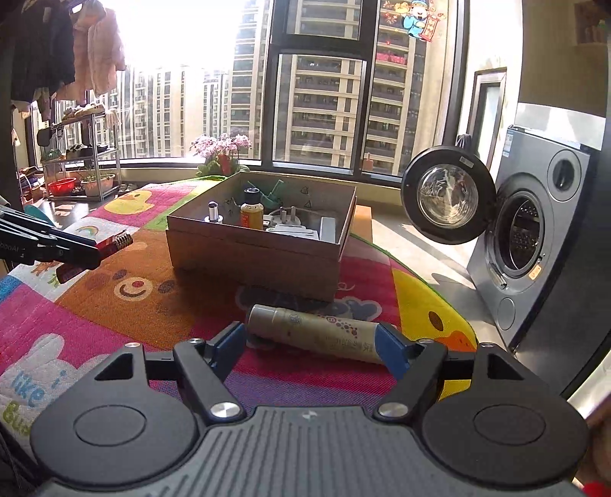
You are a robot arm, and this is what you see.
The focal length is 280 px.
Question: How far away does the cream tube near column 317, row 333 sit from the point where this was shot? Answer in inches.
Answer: 9.0 inches

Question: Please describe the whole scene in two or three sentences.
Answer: A colourful mat printed with cartoon animals covers the floor of a sunlit room, and on it stand an open box of assorted items and, in front of it, a pale cylindrical object between the gripper's jaws. A grey front-loading washing machine with its door open is on the right, while hanging clothes and a metal rack are on the left. Large windows at the back look out on tall buildings.

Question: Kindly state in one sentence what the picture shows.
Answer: The picture shows a dark gripper positioned around a pale cylinder on a colourful mat, with an open box of items and an open washing machine in a bright room.

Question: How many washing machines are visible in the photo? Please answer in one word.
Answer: One

